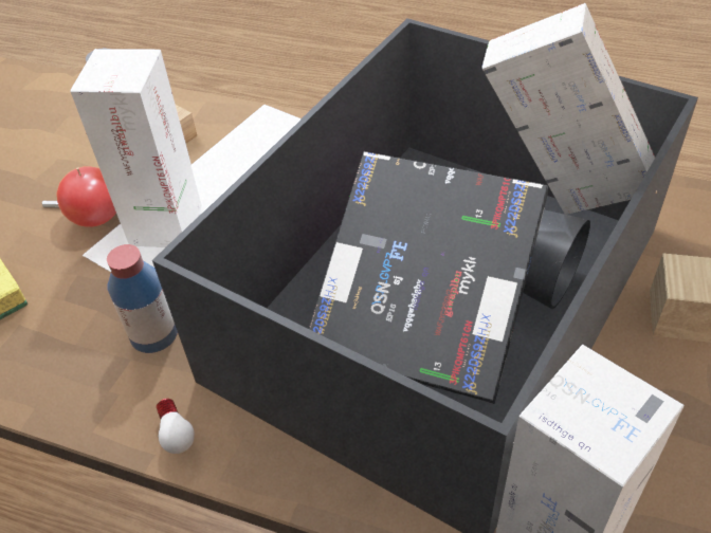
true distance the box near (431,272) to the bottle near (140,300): 26 cm
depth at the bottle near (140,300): 70 cm
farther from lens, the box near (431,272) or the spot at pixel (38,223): the spot at pixel (38,223)
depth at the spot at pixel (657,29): 268 cm
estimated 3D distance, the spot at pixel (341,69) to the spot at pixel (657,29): 109 cm
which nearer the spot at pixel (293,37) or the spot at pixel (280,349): the spot at pixel (280,349)
